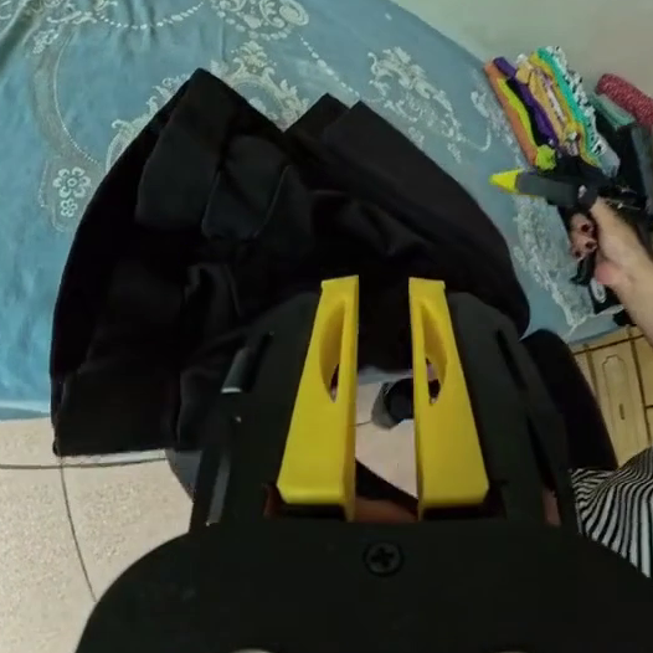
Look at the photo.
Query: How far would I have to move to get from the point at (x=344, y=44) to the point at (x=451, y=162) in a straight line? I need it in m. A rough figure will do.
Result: 0.45m
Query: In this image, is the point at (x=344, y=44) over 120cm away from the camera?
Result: No
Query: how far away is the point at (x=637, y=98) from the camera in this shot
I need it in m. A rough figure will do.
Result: 1.15m
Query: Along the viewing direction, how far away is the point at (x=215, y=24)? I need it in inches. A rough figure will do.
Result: 23in
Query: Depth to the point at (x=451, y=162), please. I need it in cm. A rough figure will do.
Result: 83cm
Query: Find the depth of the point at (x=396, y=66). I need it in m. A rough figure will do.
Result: 0.85m
